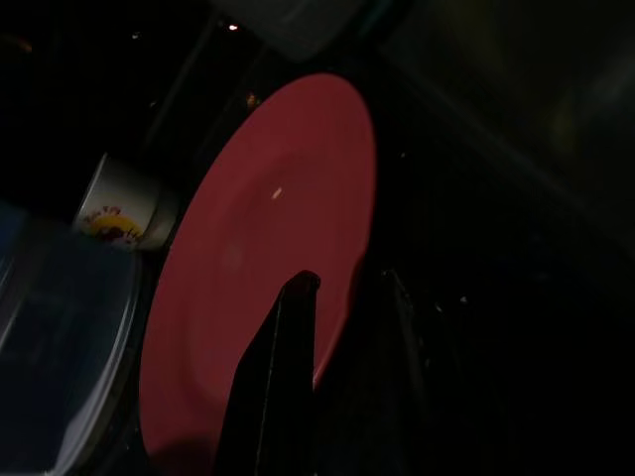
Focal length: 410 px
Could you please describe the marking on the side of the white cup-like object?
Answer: A yellow and reddish printed design
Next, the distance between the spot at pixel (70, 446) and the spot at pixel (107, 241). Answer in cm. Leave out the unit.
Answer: 18
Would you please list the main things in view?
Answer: Red plate, white cup-like object, bluish container, dark gripper fingers
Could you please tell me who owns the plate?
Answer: I'm sorry, but the photo can't show who owns the plate.
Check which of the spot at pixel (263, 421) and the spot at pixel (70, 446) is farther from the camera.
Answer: spot at pixel (70, 446)
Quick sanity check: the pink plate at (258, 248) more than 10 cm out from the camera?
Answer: yes
